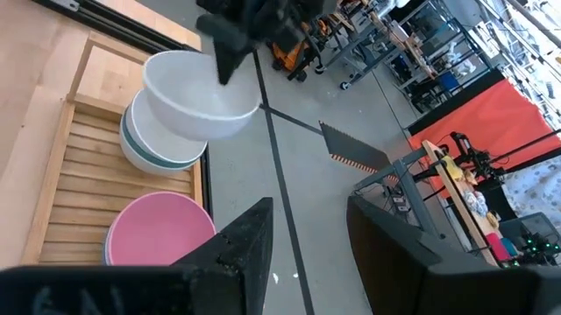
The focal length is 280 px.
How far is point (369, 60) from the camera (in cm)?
404.9
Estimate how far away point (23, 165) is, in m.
0.416
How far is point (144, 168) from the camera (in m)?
0.474
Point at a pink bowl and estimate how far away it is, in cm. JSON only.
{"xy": [162, 227], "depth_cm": 42.1}
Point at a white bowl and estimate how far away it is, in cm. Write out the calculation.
Location: (178, 150)
Opposite edges: (129, 106), (191, 160)
Apparent size = sqrt((191 - 129)^2 + (160 - 106)^2) = 82 px
Actual size ≈ 13.0 cm
Distance from the camera = focal length * actual size / apparent size = 280 * 13.0 / 82 = 44.4 cm
